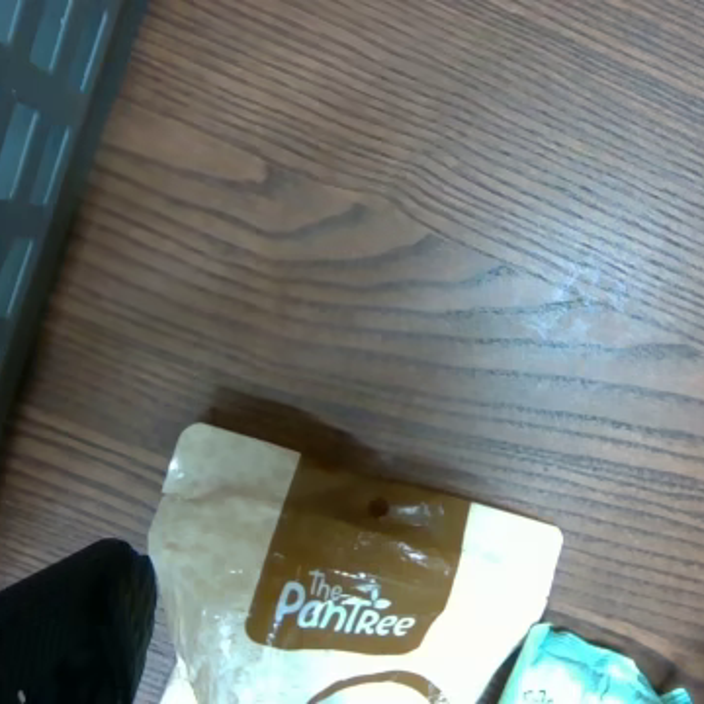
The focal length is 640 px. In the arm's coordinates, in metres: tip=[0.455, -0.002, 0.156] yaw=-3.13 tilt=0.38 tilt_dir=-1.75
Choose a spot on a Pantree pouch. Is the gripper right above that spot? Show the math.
Pantree pouch: at (354, 585)
Going straight down, the gripper lands at: (412, 405)
Gap right in the image ≈ -0.021 m
Gap up in the image ≈ -0.061 m
Image right, in the arm's axes = (cos(yaw), sin(yaw)) = (cos(-3.13), sin(-3.13)) = (-1.000, -0.012)
Image up, in the arm's axes = (-sin(yaw), cos(yaw)) = (0.012, -1.000)
Move = gap right × image right + gap up × image up = -0.021 × (-1.000, -0.012) + (-0.061) × (0.012, -1.000) = (0.020, 0.061) m
Target = tip + move = (0.455, -0.002) + (0.020, 0.061) = (0.475, 0.059) m
Distance to move = √(0.020² + 0.061²) = 0.064 m
Lined up (within 0.02 m)? 0.064 ≥ 0.02, so no
